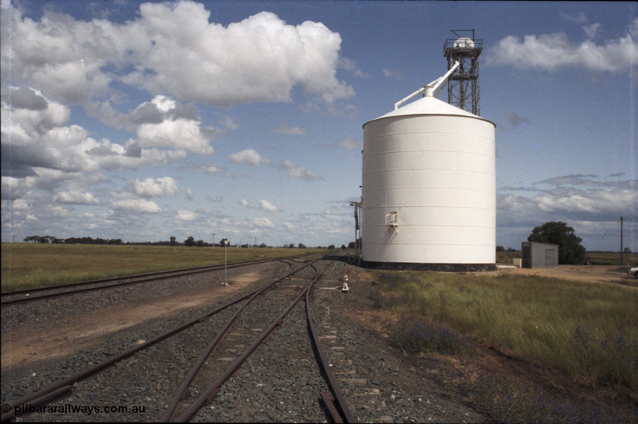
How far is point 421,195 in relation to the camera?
3531 cm

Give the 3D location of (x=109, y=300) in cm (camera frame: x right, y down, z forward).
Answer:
(-753, 319, 1608)

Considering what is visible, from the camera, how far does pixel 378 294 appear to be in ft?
60.7

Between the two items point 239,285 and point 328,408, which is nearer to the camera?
point 328,408

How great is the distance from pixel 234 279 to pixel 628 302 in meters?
18.7

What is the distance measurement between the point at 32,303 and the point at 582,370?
50.6ft

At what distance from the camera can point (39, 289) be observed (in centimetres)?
1712

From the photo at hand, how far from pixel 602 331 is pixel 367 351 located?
6.24 meters

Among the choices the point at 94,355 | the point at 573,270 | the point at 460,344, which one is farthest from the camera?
the point at 573,270

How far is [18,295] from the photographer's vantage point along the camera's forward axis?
16.1 metres

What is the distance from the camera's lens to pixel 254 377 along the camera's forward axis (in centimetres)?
723

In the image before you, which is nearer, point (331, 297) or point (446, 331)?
point (446, 331)

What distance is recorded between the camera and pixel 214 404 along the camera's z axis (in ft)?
19.5

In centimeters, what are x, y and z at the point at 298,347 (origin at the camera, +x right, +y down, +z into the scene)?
(-43, 285, 943)

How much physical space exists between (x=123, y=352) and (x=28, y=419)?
296 centimetres

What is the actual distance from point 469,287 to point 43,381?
64.9ft

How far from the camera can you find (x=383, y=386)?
7.14 m

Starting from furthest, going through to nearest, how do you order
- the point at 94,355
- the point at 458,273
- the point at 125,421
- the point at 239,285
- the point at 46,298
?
the point at 458,273 > the point at 239,285 > the point at 46,298 > the point at 94,355 > the point at 125,421

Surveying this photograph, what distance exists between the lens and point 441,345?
10664mm

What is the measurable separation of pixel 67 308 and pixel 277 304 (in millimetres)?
6603

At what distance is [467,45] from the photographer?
4956cm

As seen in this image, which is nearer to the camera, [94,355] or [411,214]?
[94,355]

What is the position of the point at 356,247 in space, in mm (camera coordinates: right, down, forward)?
(4133, 3995, 49719)
